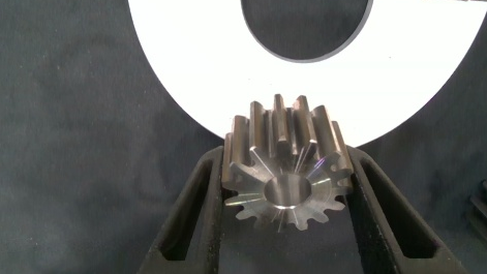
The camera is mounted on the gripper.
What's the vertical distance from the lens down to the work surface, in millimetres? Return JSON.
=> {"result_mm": 149}
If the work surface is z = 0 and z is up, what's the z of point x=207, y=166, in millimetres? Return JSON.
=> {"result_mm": 53}
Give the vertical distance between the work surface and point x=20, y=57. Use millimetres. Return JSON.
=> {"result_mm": 0}
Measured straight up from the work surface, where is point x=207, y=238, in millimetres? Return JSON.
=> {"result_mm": 87}
